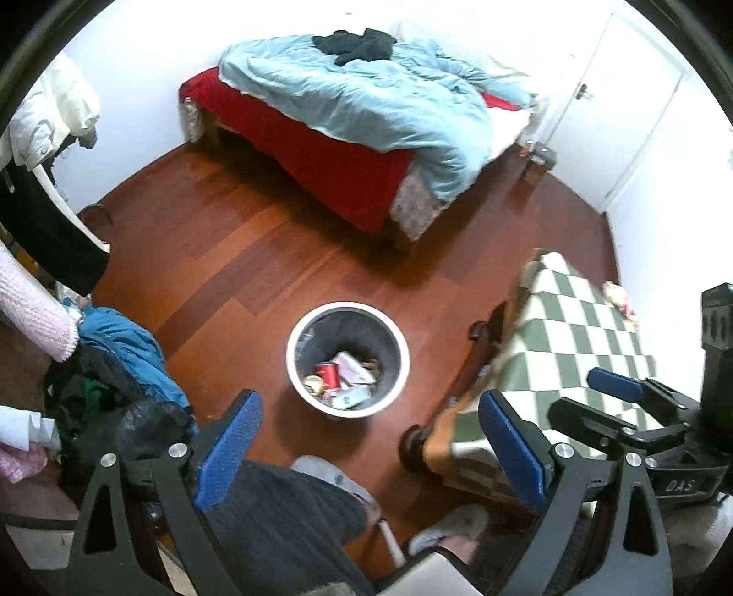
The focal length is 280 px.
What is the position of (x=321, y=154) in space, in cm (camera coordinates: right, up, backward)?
(-17.2, 55.8, -88.4)

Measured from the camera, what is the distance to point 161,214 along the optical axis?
39.55 inches

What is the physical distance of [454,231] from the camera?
49.75 inches

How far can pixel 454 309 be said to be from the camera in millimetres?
1034

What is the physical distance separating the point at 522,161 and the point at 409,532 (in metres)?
2.746

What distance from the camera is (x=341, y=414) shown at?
51.1cm

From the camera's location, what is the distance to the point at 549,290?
562 mm

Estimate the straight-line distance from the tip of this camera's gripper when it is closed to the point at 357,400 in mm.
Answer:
556

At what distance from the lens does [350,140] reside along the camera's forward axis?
0.774 meters

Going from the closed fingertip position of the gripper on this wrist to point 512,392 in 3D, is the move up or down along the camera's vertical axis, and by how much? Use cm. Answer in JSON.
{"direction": "down", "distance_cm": 10.1}

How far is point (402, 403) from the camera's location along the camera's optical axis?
825 millimetres

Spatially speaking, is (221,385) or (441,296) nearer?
(221,385)

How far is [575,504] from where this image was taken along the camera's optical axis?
4.9cm

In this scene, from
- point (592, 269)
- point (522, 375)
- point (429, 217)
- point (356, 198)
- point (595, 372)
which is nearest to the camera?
point (595, 372)

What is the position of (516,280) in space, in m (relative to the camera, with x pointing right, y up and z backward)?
(0.448, 0.094, -0.781)

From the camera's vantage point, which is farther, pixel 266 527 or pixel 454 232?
pixel 454 232

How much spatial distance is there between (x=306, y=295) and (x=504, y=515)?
979 mm

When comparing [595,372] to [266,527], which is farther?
[266,527]

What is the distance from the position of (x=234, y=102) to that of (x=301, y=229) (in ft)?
2.409

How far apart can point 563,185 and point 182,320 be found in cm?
306.3

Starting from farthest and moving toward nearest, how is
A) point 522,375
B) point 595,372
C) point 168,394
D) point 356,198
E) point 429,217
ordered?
point 356,198 > point 429,217 > point 168,394 > point 522,375 > point 595,372

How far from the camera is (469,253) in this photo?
1207mm

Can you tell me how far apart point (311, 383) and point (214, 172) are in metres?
1.254

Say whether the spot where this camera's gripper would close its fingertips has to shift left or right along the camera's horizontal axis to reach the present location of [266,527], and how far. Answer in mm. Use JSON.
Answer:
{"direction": "left", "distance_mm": 113}

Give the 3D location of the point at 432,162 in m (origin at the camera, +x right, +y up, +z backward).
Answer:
(0.175, 0.416, -0.700)

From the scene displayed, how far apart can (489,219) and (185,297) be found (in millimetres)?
1497

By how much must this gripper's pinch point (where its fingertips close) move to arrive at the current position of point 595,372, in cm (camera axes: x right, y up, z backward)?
(19.3, -1.7, -4.9)
